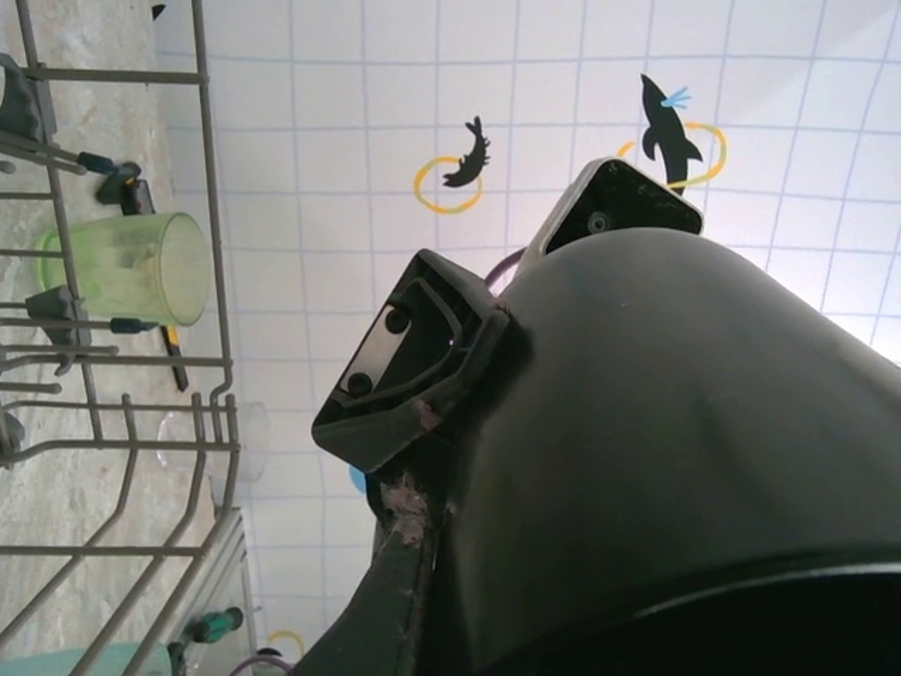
(1) To line up with the green cup at pixel (x=142, y=266), should the gripper head left or head right?
Solution: Left.
(2) Is the dish rack at pixel (x=89, y=352) farther left than the robot hand?
Solution: Yes.
